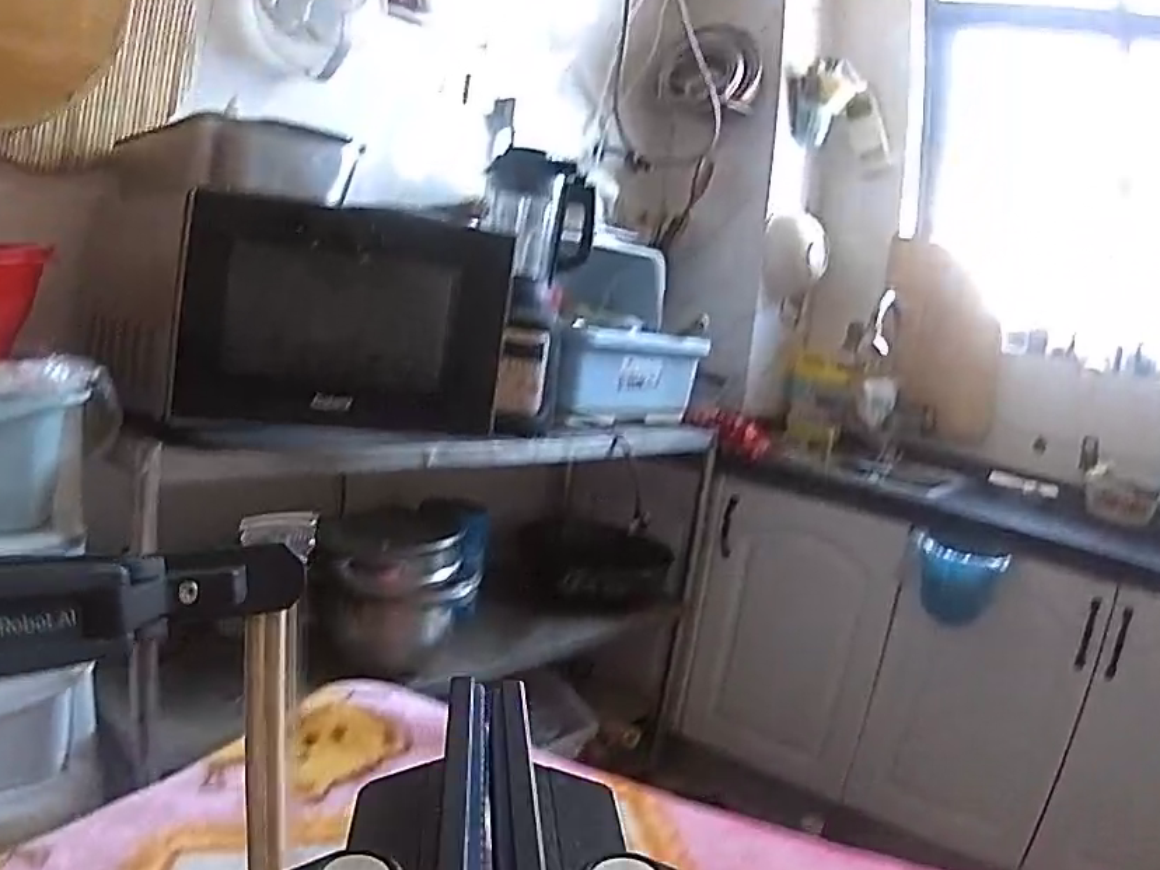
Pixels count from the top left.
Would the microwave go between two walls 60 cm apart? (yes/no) yes
